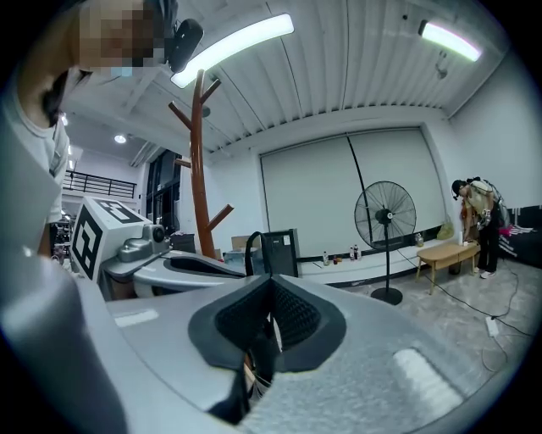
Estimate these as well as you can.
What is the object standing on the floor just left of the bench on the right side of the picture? A black pedestal fan
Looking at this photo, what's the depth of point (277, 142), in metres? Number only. 2.14
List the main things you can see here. Gripper parts, two people, wooden peg stand, fan, bench, black-and-white marker, window, ceiling lights, cables
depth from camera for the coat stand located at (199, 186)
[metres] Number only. 0.28
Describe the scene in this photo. This is a wide, fisheye view of a bright indoor room with white walls, a ribbed white ceiling and a grey floor, with grey gripper parts filling the foreground. A person with a blurred face is close by at the upper left, and another person bends over a wooden bench on the right. Between them are a brown wooden stand with pegs, a large covered window and a black fan.
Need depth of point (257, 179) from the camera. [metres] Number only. 2.28
